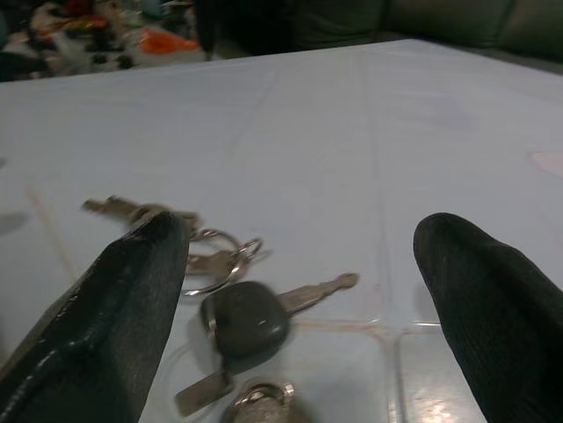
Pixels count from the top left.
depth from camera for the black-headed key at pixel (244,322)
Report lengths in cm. About 14.0 centimetres.
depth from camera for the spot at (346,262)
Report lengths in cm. About 18.3 centimetres.
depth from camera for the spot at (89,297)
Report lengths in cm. About 6.1 centimetres.
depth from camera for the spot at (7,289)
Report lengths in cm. About 15.9 centimetres.
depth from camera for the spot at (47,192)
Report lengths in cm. About 21.5 centimetres.
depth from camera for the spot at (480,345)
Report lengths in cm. About 7.4 centimetres.
